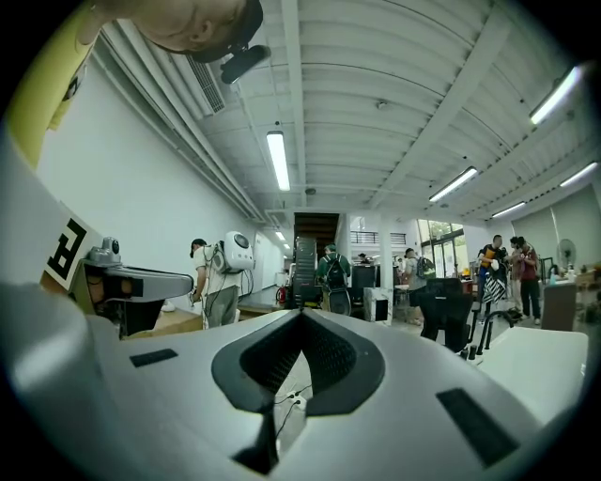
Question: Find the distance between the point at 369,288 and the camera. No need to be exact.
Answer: 2.6 m

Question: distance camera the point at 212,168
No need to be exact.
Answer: 1.8 m

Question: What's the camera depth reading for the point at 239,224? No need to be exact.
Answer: 3.3 m

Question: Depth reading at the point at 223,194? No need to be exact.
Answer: 2.6 m

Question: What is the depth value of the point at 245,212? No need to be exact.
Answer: 3.3 m

